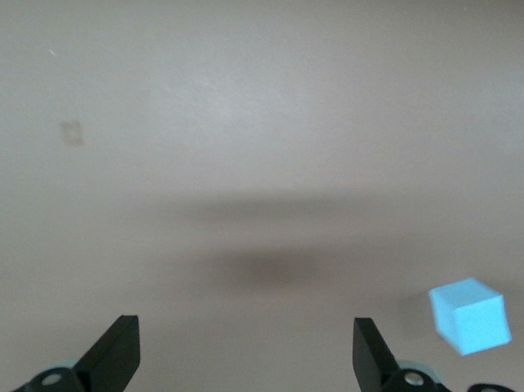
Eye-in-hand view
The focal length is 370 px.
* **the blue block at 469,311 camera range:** 43 cm
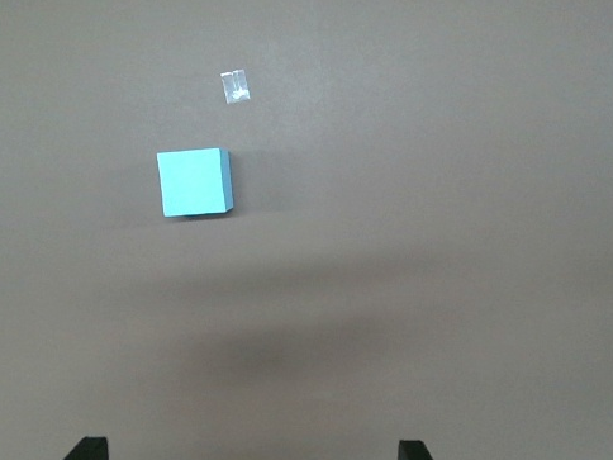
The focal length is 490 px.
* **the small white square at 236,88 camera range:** 49 cm
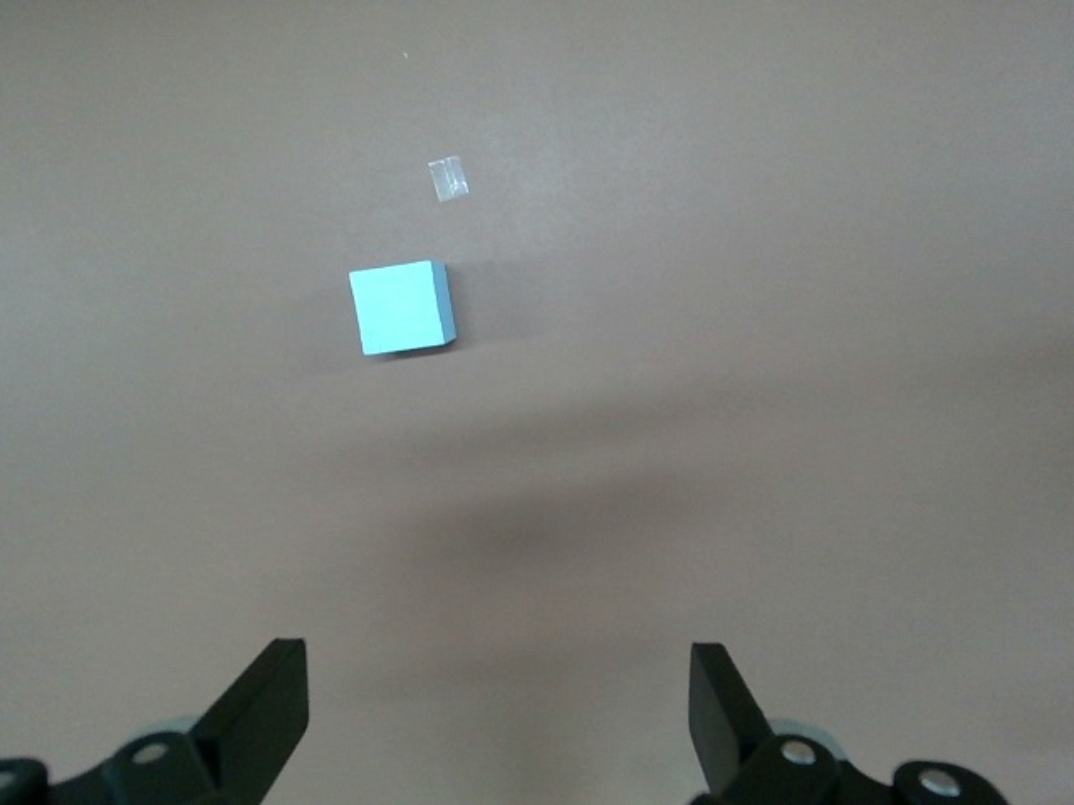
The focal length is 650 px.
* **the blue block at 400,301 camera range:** 46 cm
